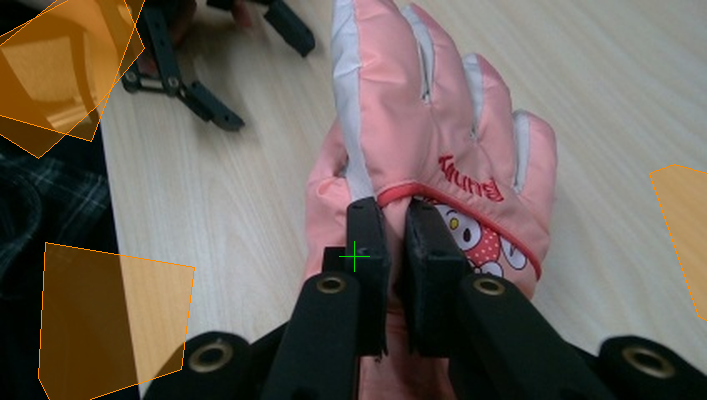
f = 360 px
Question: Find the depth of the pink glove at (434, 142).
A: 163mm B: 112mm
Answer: B

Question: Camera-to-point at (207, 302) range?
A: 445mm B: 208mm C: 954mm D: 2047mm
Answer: B

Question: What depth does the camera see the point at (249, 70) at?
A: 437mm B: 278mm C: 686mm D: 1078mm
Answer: B

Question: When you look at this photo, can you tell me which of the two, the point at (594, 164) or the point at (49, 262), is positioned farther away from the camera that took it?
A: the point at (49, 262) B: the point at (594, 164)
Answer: A

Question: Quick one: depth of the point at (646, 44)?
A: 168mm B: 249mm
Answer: B

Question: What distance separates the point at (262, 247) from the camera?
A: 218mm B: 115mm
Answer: A

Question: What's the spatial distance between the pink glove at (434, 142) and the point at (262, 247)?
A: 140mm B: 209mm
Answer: A

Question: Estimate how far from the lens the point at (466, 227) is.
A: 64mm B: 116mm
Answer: B

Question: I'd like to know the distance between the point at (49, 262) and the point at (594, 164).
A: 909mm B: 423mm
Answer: B

